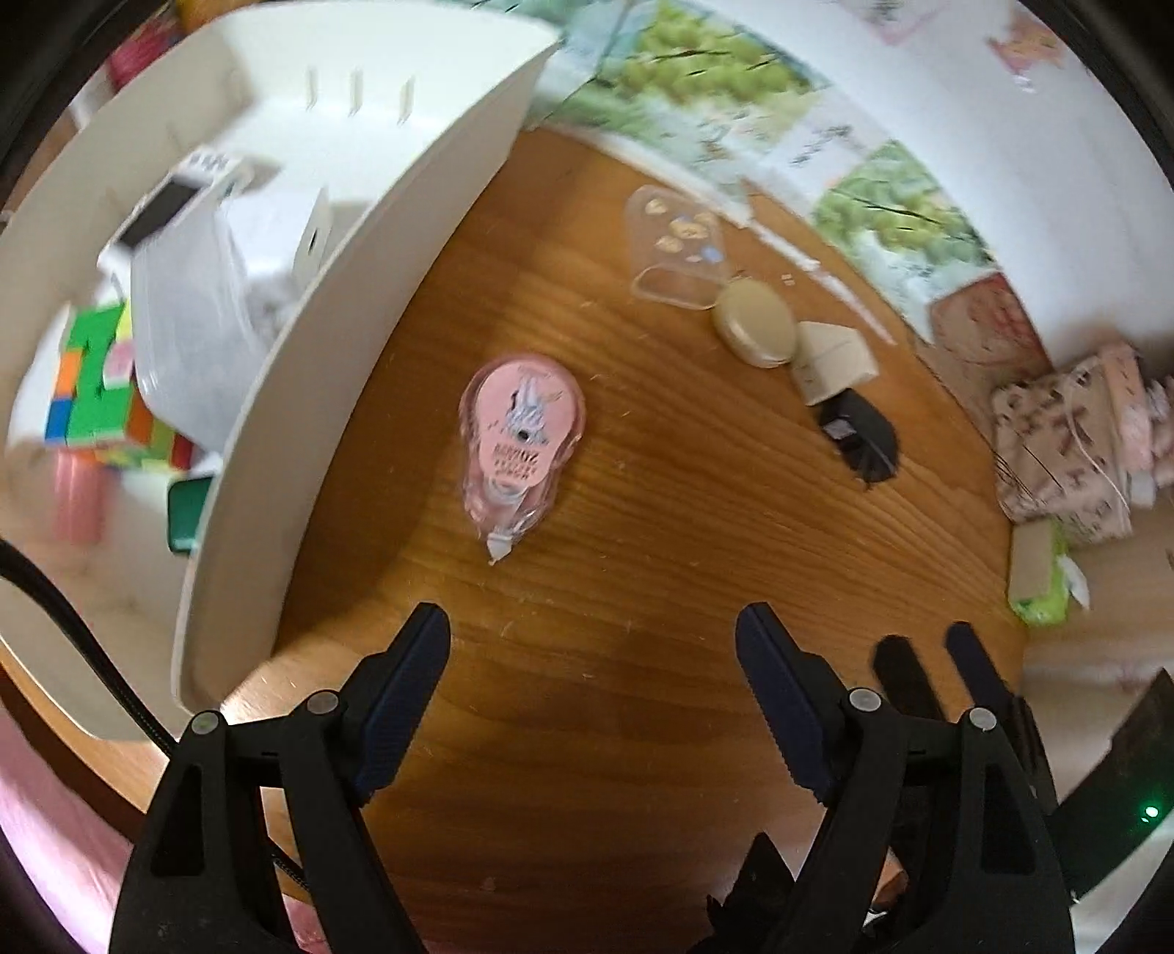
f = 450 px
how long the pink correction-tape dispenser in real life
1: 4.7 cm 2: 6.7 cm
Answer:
2
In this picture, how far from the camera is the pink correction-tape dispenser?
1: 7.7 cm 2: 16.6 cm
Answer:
2
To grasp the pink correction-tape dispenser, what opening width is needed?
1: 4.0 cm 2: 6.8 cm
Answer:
1
